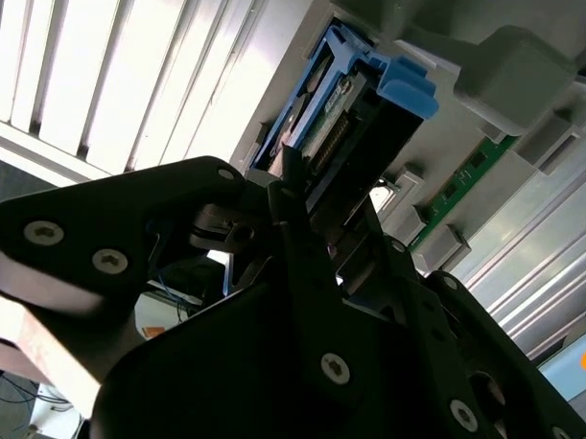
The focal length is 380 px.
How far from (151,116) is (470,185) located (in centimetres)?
24.2

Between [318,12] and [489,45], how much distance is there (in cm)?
14.2

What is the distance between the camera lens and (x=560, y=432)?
0.267ft

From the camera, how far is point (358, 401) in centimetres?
6.3

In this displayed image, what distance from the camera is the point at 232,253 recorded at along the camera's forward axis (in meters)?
0.112

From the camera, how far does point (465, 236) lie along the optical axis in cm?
32.3

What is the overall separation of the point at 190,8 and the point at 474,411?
0.882 ft

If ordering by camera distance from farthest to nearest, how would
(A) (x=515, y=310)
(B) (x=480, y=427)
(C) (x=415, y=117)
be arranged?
1. (A) (x=515, y=310)
2. (C) (x=415, y=117)
3. (B) (x=480, y=427)

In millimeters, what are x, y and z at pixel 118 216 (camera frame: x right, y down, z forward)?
(-36, -1, 78)

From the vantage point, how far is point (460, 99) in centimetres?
13.9

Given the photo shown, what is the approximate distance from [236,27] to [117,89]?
4.02 inches

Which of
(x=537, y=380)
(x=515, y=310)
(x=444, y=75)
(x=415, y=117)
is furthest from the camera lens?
(x=515, y=310)

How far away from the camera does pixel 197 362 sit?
6.3 cm

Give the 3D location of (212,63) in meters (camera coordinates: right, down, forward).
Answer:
(-0.057, -0.110, 0.265)

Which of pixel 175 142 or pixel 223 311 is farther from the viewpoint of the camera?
pixel 175 142

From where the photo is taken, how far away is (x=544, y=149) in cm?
26.1

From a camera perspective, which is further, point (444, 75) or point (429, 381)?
point (444, 75)

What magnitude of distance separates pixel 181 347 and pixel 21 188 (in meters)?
1.534

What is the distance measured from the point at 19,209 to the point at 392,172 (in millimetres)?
261

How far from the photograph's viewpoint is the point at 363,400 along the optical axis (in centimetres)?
6.6

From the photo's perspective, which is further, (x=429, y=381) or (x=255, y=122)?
(x=255, y=122)

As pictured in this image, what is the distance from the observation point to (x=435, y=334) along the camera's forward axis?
87mm

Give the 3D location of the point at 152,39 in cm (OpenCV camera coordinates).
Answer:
(-9.8, -12.5, 25.8)
